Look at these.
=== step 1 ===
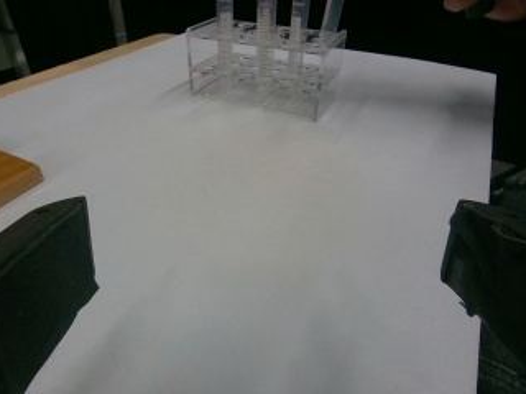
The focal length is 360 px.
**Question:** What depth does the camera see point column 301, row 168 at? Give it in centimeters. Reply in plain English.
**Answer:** From the viewpoint of this photo, point column 301, row 168 is 30.5 cm away.

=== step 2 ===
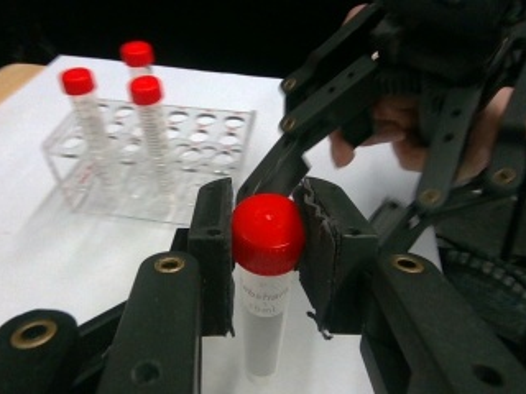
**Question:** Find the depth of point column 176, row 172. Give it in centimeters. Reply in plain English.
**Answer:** Relative to the camera, point column 176, row 172 sits at a depth of 26.8 cm.

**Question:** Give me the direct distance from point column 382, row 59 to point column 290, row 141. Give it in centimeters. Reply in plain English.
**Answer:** From point column 382, row 59 to point column 290, row 141 it is 5.2 cm.

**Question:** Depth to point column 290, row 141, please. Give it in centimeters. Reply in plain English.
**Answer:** Measured from the camera, point column 290, row 141 is 16.4 cm away.

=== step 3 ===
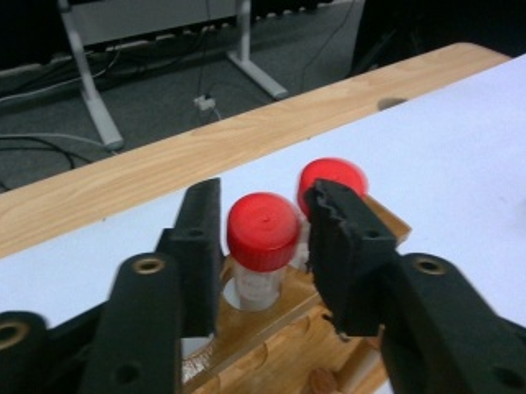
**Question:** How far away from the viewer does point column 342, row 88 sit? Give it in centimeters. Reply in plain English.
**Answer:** The camera depth at point column 342, row 88 is 46.6 cm.

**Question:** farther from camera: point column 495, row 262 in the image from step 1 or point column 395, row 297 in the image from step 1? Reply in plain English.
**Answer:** Seen from the camera, of point column 495, row 262 in the image from step 1 and point column 395, row 297 in the image from step 1 the further one is point column 395, row 297 in the image from step 1.

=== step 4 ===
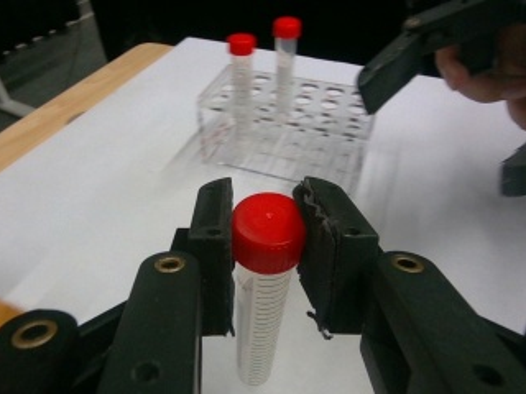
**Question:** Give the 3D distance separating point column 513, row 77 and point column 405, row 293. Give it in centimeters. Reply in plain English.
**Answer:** distance from point column 513, row 77 to point column 405, row 293 is roughly 21.5 cm

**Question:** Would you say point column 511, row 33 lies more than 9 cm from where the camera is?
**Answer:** Yes

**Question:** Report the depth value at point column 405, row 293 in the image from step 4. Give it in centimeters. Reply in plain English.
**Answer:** Point column 405, row 293 in the image from step 4 appears at a camera distance of 6.4 cm.

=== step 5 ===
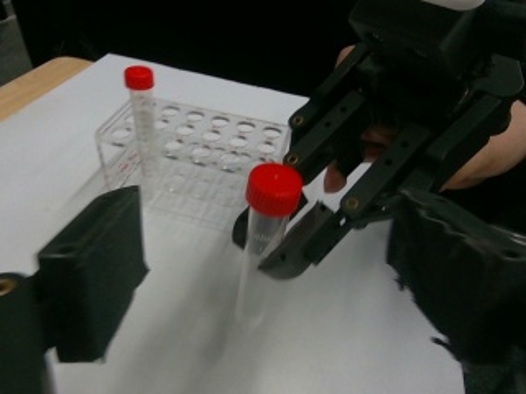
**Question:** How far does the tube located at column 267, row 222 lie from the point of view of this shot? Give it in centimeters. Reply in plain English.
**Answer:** The estimated depth of the tube located at column 267, row 222 from the camera is 14.2 cm.

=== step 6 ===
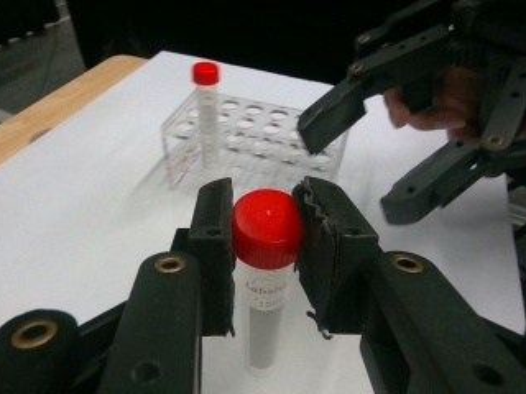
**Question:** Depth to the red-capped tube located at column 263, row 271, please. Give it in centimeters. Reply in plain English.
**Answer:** Relative to the camera, the red-capped tube located at column 263, row 271 sits at a depth of 8.9 cm.

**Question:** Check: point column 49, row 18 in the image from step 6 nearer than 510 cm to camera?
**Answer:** Yes

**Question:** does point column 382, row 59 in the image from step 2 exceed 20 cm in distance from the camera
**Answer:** No

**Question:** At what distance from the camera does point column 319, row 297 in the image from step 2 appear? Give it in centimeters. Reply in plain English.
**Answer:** Looking through the camera, point column 319, row 297 in the image from step 2 is about 8.1 cm away.

